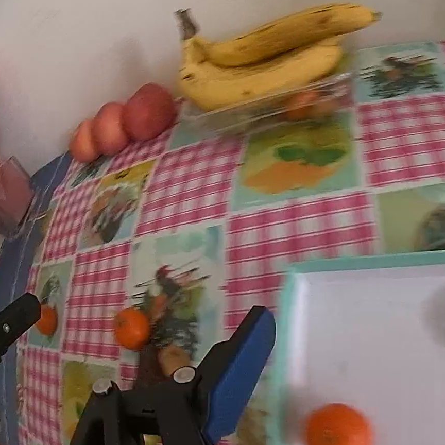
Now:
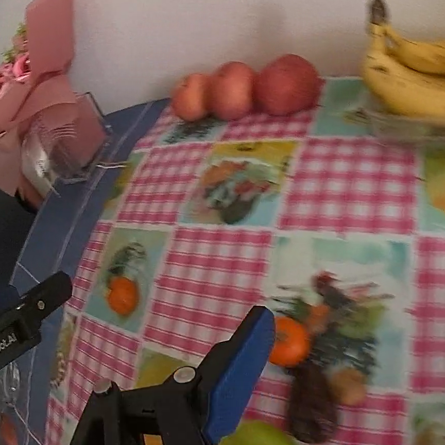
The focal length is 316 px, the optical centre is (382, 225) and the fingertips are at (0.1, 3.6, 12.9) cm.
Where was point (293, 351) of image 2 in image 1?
[136, 337]
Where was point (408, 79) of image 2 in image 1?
[214, 77]
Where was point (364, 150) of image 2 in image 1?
[202, 152]
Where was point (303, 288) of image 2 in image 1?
[149, 283]
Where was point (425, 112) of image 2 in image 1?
[226, 102]
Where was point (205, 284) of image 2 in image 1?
[93, 295]
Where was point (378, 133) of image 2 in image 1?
[215, 132]
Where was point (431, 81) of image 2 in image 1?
[241, 71]
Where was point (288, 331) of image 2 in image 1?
[129, 319]
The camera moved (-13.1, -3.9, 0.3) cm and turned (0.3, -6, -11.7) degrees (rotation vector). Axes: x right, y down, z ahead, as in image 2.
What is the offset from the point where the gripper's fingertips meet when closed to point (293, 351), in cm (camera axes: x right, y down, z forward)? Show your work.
Match in image 1: (136, 337)
Lens distortion: too large to triangulate
Depth ≈ 20.0 cm
Right of the camera ≈ -6.2 cm
Down from the camera ≈ 8.7 cm
Offset = (right, down, depth) − fingertips = (-6.2, 8.7, 20.0) − (0.1, 3.6, 12.9) = (-6.3, 5.1, 7.1) cm
Between the fingers? no
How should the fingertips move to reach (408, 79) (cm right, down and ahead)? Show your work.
Match in image 1: (214, 77)
Lens distortion: too large to triangulate
Depth ≈ 26.7 cm
Right of the camera ≈ 2.4 cm
Down from the camera ≈ -13.4 cm
Offset = (right, down, depth) − fingertips = (2.4, -13.4, 26.7) − (0.1, 3.6, 12.9) = (2.3, -17.0, 13.8) cm
Between the fingers? no
